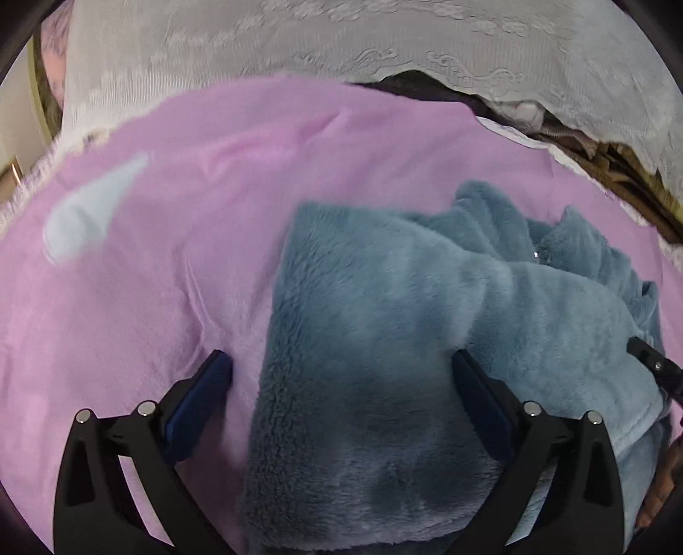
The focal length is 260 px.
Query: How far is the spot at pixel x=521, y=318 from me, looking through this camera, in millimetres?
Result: 91 millimetres
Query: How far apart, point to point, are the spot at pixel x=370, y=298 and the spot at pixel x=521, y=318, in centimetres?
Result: 6.8 centimetres
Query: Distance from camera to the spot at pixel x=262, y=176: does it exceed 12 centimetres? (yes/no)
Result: yes
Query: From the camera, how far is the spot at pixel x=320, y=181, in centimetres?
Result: 17.4 centimetres
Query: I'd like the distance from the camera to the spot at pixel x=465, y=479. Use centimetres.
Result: 6.1 centimetres
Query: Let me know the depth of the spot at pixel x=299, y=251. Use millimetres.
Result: 98 millimetres
